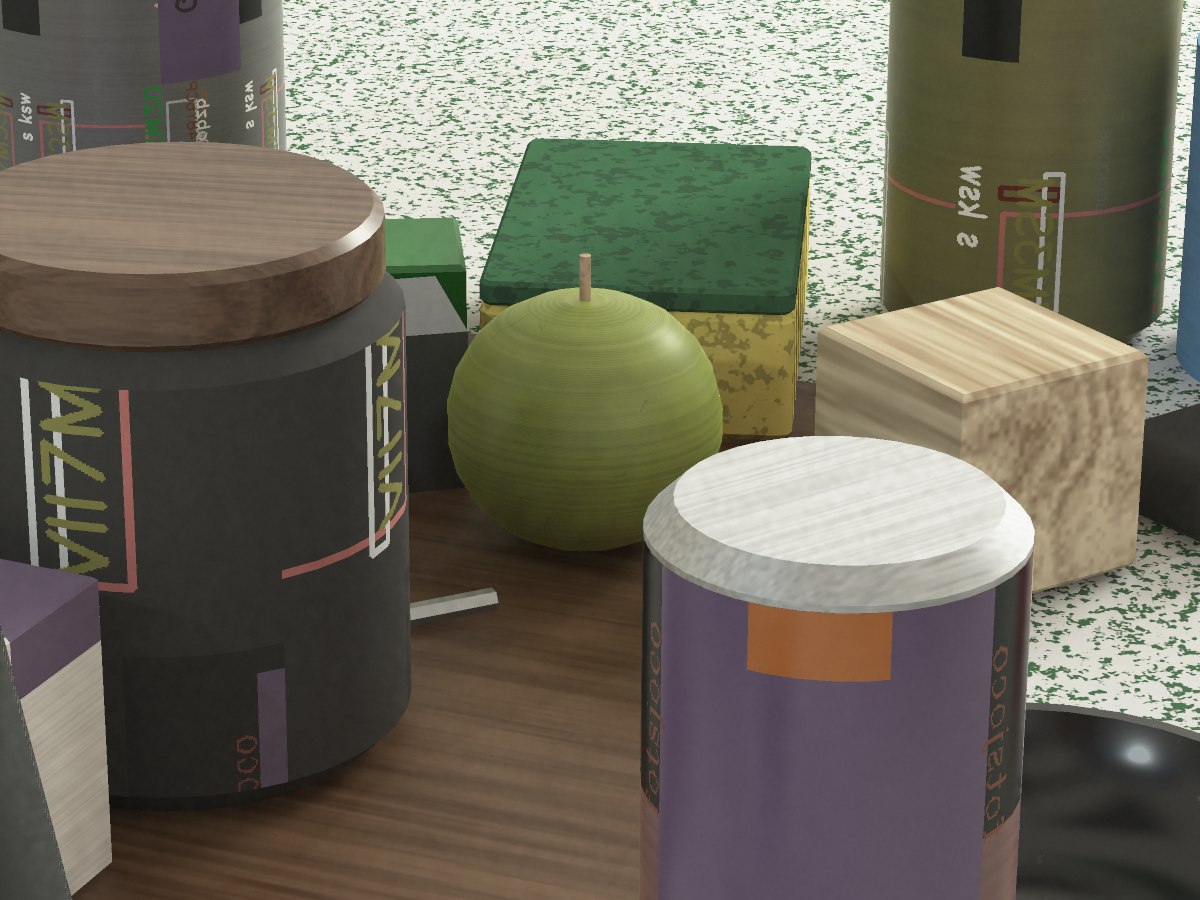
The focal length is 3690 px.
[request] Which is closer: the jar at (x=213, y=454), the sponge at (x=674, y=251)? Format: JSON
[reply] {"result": "jar"}
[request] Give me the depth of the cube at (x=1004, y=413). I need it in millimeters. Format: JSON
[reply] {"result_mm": 767}
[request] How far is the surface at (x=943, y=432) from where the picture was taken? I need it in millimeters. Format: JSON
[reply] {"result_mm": 767}
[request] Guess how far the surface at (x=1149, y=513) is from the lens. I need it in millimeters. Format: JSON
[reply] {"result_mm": 827}
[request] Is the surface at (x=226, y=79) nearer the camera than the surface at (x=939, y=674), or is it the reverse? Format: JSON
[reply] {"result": "surface at (x=939, y=674)"}
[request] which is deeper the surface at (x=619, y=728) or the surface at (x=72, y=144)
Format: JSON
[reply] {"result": "surface at (x=72, y=144)"}
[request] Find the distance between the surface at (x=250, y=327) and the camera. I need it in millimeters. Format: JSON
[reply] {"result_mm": 662}
